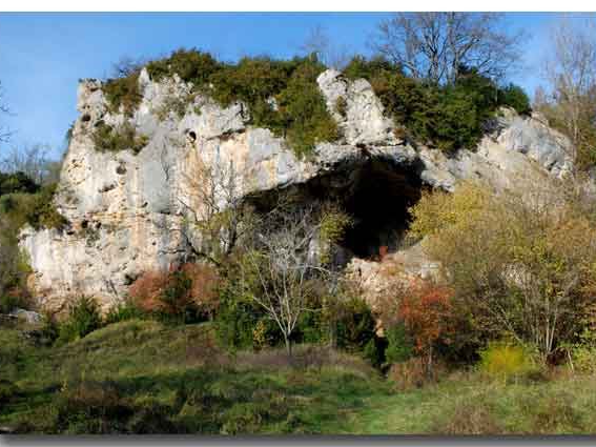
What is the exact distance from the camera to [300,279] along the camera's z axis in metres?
16.4

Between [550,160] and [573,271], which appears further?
[550,160]

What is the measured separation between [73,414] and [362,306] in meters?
8.71

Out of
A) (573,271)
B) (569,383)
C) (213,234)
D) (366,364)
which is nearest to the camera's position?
(569,383)

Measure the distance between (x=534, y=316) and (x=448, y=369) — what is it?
2.08 m

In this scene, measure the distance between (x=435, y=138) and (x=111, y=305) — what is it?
12.3 metres

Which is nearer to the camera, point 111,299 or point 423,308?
point 423,308

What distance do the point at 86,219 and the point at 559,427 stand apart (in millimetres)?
17635

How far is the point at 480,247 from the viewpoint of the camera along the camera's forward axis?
12.2 meters

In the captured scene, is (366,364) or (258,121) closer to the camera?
(366,364)

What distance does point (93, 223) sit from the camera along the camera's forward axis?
20.9 meters

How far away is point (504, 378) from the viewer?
33.6ft

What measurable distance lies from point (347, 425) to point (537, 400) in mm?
2604

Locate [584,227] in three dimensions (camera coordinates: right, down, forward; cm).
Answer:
(533, 8, 1092)

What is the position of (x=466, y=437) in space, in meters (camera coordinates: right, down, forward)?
(2.07, 2.62, 7.23)

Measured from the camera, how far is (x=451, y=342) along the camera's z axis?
12337mm

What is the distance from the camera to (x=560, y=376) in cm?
1030

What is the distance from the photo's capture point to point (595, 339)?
34.4 ft

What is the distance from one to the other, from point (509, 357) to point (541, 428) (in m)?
3.94

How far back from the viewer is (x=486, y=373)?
1094cm

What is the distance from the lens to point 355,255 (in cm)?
2091

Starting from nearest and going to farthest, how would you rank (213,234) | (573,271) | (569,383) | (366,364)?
1. (569,383)
2. (573,271)
3. (366,364)
4. (213,234)

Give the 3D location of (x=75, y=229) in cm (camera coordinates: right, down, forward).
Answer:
(-796, 22, 2109)
